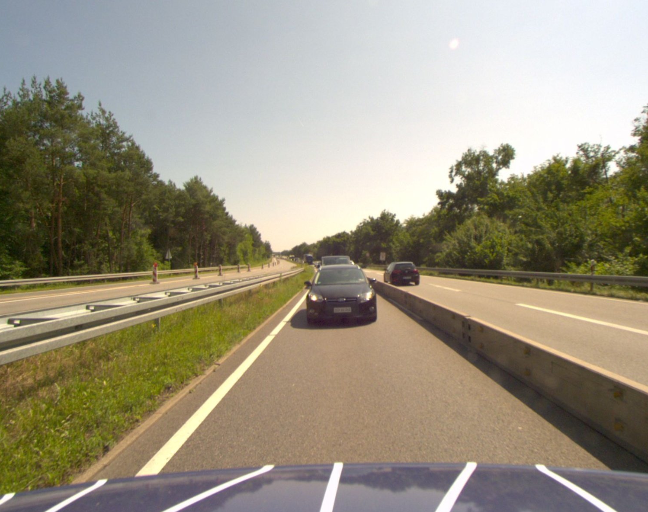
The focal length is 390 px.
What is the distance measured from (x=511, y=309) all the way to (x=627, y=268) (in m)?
11.9

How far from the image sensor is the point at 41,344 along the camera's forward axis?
3.86 m

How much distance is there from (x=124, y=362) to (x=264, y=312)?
6.38m

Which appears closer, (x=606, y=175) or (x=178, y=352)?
(x=178, y=352)

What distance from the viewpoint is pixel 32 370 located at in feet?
12.4

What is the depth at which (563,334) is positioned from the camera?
812 centimetres

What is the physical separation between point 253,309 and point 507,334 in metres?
6.70

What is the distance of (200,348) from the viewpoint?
263 inches

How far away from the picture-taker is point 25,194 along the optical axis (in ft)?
92.7

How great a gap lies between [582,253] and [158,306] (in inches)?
1003

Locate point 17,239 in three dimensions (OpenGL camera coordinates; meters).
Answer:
(-24.00, 1.24, -31.97)

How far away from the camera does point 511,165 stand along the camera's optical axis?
180 feet

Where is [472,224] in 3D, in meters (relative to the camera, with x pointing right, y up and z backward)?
(14.75, 3.04, -38.33)

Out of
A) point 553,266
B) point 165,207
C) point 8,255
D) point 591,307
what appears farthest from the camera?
point 165,207

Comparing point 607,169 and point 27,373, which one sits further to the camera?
point 607,169

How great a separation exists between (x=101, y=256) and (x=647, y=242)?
43.5 m

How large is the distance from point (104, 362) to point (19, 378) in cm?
185

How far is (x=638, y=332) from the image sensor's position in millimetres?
8002

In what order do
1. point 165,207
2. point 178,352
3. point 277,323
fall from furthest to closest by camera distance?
1. point 165,207
2. point 277,323
3. point 178,352

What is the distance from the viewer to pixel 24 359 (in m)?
3.78

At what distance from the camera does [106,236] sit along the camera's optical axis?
44.8 meters

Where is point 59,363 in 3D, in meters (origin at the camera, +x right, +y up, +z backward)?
(-2.72, -1.11, -4.16)

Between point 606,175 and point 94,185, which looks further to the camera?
point 94,185
